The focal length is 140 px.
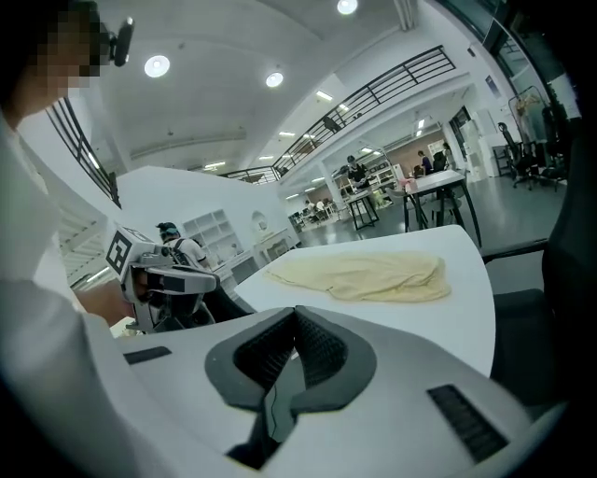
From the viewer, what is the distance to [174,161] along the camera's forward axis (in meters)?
5.162

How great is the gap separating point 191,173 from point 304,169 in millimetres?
4083

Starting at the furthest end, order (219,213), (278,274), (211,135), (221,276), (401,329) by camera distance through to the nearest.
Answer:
1. (211,135)
2. (219,213)
3. (221,276)
4. (278,274)
5. (401,329)

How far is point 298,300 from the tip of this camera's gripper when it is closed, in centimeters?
43.5

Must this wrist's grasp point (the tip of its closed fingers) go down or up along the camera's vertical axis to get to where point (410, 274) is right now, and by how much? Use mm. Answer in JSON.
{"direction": "down", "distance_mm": 56}

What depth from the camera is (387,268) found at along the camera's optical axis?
0.407m

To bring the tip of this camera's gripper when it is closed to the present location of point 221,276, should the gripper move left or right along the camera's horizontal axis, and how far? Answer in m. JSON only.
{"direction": "left", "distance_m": 1.343}

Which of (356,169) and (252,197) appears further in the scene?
(252,197)

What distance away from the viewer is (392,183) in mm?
4197

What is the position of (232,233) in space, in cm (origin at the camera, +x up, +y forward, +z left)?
(3.2, 320.0, 150.7)

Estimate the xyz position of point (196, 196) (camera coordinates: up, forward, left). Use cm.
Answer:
(88.9, 279.1, 228.6)

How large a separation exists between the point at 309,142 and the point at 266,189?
2.941 meters

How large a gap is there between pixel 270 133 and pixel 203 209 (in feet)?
17.504

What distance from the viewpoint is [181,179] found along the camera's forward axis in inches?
102.98

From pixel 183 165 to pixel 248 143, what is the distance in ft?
12.162

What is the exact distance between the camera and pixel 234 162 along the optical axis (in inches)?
316.91

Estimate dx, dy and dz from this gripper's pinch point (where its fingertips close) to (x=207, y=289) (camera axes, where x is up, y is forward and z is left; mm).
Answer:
(-25, 69, 119)

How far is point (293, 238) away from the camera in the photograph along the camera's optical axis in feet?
14.986

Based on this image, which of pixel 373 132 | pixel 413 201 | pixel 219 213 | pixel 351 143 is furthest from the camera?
pixel 351 143

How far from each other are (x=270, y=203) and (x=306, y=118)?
587.4cm

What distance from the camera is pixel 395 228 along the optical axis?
7.787ft

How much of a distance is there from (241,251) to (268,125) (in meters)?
5.901

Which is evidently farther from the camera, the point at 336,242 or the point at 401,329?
the point at 336,242

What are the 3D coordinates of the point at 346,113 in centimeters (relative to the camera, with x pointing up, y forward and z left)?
(408.0, 370.1, -169.7)

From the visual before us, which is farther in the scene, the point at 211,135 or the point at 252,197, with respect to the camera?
the point at 211,135

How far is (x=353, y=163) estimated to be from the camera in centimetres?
335.2

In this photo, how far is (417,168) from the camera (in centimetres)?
344.7
